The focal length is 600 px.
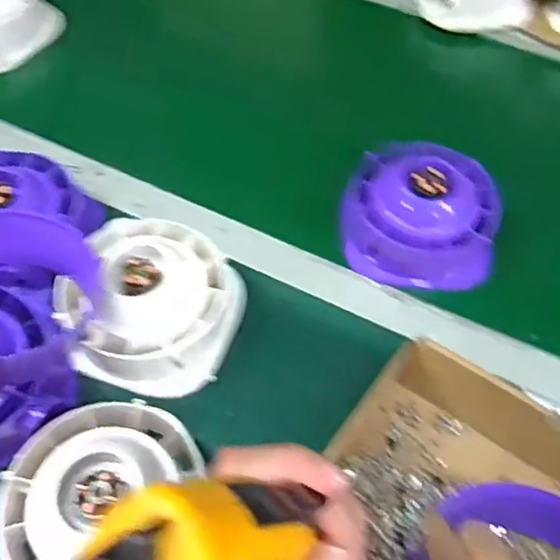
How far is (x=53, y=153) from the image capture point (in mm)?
654

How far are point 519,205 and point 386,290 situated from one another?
0.424m

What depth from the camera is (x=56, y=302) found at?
0.470 m

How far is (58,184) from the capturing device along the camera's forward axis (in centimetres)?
52.8

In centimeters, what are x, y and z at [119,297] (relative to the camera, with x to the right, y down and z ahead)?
(-12.1, 1.3, 45.5)

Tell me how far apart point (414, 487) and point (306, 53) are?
781 mm

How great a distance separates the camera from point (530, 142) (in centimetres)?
82.1

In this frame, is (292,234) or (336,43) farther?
(292,234)

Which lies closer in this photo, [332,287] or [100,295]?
[100,295]

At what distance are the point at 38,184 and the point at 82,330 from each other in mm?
151

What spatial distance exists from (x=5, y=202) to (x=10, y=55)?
0.294 m

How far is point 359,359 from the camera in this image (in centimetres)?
47.1

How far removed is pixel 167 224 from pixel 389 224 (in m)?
0.195

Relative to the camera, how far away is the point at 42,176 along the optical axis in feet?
1.737

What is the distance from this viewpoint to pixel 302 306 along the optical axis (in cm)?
49.1

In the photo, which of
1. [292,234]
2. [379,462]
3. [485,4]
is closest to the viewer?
[379,462]

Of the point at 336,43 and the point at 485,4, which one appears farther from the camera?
the point at 336,43

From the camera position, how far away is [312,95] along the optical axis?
3.361 ft

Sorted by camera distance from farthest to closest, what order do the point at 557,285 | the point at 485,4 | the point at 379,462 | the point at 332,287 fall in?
the point at 557,285, the point at 485,4, the point at 332,287, the point at 379,462

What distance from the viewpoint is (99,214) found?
1.749 feet

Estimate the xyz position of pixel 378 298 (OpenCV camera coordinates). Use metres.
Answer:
(0.086, 0.016, 0.524)

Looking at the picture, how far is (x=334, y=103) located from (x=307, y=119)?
0.057 metres

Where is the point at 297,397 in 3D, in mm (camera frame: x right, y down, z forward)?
(14, 93, 477)
